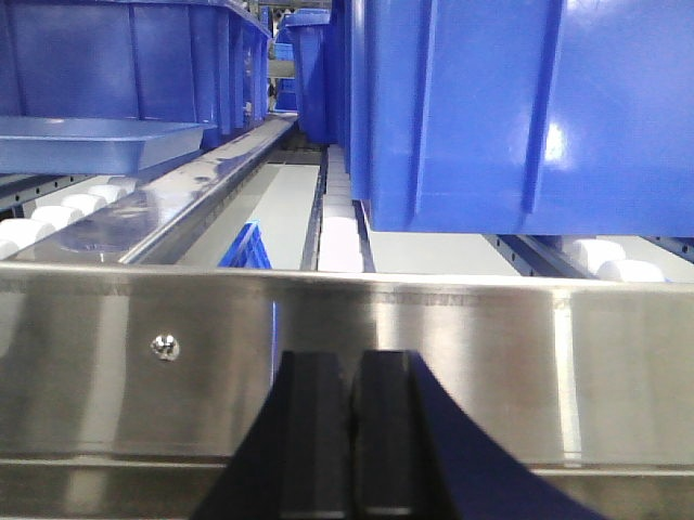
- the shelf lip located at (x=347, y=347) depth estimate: 187 millimetres
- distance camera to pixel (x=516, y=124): 291 millimetres
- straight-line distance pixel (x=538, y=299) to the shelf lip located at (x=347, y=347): 68 millimetres
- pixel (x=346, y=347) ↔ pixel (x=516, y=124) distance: 172 millimetres
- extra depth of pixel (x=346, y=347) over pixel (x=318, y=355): 82 millimetres
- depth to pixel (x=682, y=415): 195 millimetres
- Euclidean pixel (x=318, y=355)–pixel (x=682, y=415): 161 millimetres
